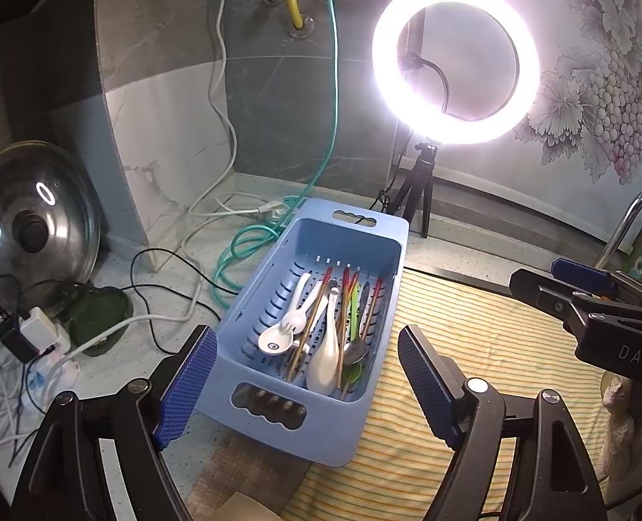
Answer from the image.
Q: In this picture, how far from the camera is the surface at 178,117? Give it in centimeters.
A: It's roughly 40.1 centimeters from the lens.
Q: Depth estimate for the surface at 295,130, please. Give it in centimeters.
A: The camera is 52.5 centimeters from the surface at 295,130.
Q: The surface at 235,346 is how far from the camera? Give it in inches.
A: The depth is 12.7 inches.
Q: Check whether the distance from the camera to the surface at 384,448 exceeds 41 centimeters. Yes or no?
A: No.
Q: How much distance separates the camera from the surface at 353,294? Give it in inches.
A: It's about 16.9 inches away.
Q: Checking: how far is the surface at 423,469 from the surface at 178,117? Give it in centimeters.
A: About 61.6 centimeters.
